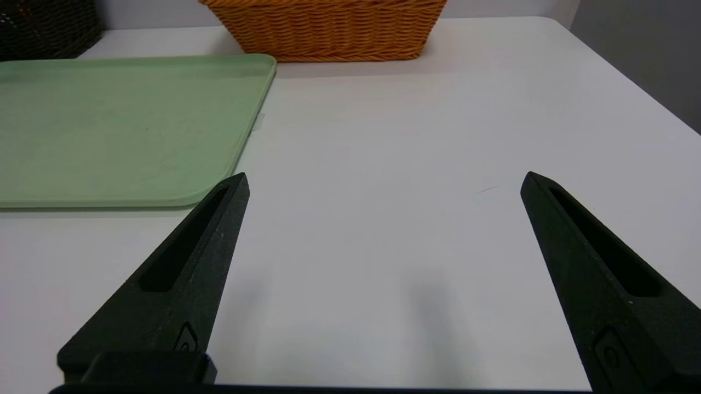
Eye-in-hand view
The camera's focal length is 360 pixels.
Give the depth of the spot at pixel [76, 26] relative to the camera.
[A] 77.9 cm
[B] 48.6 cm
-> [B]
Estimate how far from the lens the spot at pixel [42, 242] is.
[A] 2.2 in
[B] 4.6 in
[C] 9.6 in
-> [C]
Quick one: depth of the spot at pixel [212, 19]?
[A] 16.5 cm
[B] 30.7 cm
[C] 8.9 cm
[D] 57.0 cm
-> [D]
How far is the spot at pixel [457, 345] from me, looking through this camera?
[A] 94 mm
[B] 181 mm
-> [B]
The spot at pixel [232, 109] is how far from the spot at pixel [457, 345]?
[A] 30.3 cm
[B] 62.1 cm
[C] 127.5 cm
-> [A]
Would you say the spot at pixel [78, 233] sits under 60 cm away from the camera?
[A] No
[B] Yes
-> [B]
